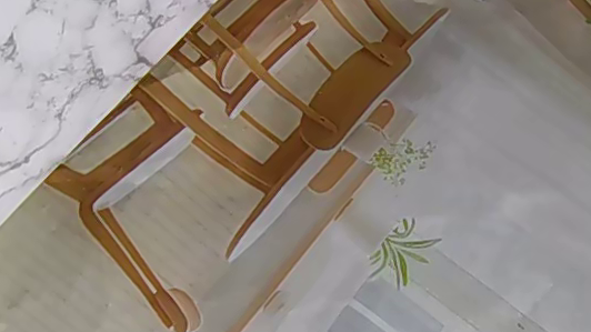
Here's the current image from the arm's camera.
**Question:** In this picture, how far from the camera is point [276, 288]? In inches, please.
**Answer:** 24.4 in

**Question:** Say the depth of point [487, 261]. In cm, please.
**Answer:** 63.7 cm

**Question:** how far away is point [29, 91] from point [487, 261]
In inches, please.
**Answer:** 18.3 in

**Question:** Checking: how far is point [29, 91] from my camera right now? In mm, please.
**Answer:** 369 mm

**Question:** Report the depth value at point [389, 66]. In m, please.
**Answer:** 0.736 m

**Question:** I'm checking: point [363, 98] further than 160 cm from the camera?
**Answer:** no

